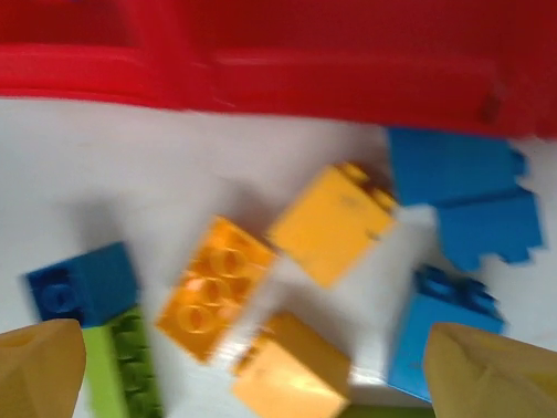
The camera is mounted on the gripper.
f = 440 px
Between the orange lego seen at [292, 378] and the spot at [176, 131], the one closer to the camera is the orange lego seen at [292, 378].
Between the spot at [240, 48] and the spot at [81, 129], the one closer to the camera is the spot at [240, 48].
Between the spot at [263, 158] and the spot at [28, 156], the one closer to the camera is the spot at [263, 158].
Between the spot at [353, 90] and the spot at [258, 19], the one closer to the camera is the spot at [353, 90].
